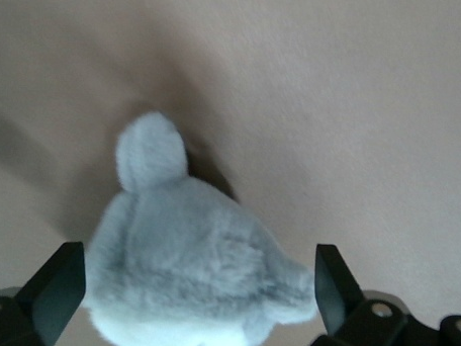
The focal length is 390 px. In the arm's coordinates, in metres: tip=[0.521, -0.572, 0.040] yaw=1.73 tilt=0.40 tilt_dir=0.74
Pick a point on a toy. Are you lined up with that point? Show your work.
Toy: pixel (192, 266)
Going straight down, the gripper lands at: (200, 265)
Gap right in the image ~ -0.004 m
Gap up in the image ~ 0.013 m
Image right, in the arm's axes = (cos(yaw), sin(yaw)) = (cos(1.73), sin(1.73)) = (-0.159, 0.987)
Image up, in the arm's axes = (-sin(yaw), cos(yaw)) = (-0.987, -0.159)
Move = gap right * image right + gap up * image up = -0.004 * (-0.159, 0.987) + 0.013 * (-0.987, -0.159) = (-0.012, -0.006) m
New position = tip + move = (0.521, -0.572) + (-0.012, -0.006) = (0.509, -0.578) m
Distance to move = sqrt((-0.012)**2 + (-0.006)**2) = 0.013 m
Lined up (within 0.02 m)? 0.013 < 0.02, so yes
